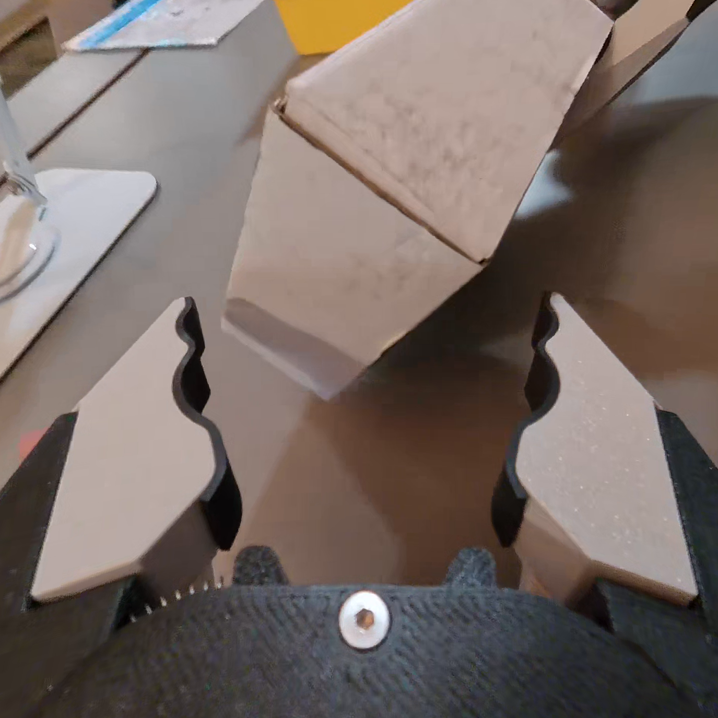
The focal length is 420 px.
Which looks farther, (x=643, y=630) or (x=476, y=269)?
(x=476, y=269)

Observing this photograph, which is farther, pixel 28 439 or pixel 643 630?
pixel 28 439

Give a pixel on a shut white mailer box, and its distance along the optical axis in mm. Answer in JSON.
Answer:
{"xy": [413, 136], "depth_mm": 86}

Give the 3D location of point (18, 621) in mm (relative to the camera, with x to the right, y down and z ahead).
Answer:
(-43, 33, 57)

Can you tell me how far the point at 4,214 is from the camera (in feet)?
1.21

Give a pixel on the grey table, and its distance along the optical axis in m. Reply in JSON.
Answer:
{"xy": [142, 115], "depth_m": 0.417}

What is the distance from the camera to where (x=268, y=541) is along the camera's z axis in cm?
17.9

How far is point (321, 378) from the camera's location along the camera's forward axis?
15.1 cm

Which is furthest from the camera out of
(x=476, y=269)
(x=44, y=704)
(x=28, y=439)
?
(x=28, y=439)

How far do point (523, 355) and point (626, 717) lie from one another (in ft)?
0.52

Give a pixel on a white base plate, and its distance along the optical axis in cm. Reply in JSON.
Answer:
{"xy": [6, 267], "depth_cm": 31.2}

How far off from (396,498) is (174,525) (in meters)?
0.12

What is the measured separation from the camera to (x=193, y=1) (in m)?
0.56

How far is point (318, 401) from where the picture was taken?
0.20 m

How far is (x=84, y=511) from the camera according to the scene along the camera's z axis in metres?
0.07

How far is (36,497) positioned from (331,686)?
5.6 cm

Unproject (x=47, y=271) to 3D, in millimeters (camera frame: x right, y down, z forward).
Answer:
(-228, -66, 312)

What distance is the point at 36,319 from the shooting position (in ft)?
0.94

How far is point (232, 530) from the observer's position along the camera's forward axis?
0.08 m

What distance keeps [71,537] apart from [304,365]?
0.09m
